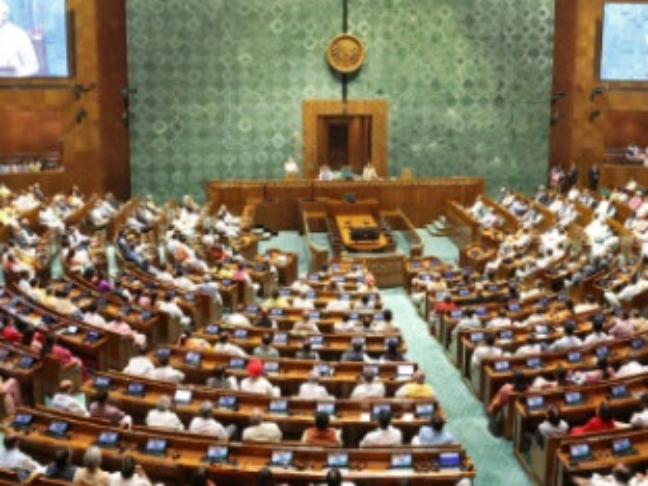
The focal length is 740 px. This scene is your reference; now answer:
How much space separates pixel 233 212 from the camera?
841 inches

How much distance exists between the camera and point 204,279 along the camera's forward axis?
13925mm

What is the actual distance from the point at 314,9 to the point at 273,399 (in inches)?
682

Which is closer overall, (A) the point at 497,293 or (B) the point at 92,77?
(A) the point at 497,293

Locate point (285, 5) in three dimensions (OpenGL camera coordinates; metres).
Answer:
(-1.20, 7.64, -22.97)

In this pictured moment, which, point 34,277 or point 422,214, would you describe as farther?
point 422,214

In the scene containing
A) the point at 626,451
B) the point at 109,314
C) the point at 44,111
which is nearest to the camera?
the point at 626,451

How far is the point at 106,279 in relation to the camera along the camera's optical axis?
44.8 ft

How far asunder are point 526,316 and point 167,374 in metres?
5.71

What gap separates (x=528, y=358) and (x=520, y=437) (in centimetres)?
134

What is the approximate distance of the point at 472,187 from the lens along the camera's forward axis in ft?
71.9

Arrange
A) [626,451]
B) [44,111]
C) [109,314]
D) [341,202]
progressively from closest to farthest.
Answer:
[626,451] → [109,314] → [341,202] → [44,111]

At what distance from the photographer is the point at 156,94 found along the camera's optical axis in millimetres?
22925

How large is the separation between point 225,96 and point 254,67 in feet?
4.31

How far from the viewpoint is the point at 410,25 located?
2322cm

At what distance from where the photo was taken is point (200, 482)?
262 inches

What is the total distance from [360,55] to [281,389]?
16113 millimetres

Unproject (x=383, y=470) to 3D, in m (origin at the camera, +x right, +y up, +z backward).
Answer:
(0.58, -2.10, -7.15)

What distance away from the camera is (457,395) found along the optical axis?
10202 millimetres

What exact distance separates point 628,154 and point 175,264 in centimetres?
1667

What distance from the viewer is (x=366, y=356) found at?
10.1 metres

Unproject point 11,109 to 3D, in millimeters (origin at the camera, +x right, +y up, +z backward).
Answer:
(-9289, 4076, -22300)
